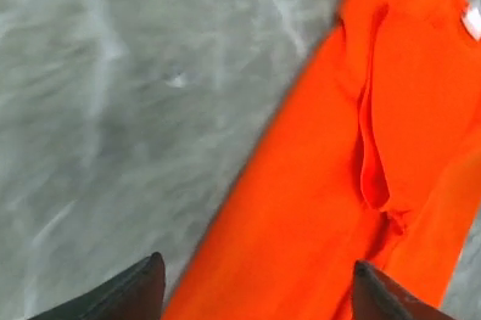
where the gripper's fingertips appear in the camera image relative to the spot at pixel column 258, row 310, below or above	above
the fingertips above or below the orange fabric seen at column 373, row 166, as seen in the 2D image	below
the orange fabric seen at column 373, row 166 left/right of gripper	right
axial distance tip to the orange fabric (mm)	161
